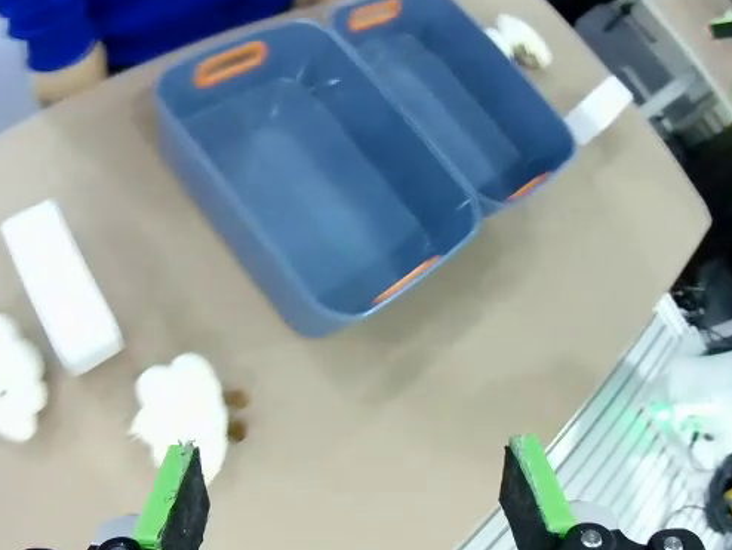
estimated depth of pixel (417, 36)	67 cm
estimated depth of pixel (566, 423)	56 cm
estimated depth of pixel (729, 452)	78 cm
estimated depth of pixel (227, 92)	52 cm
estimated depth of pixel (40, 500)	35 cm
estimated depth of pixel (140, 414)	39 cm
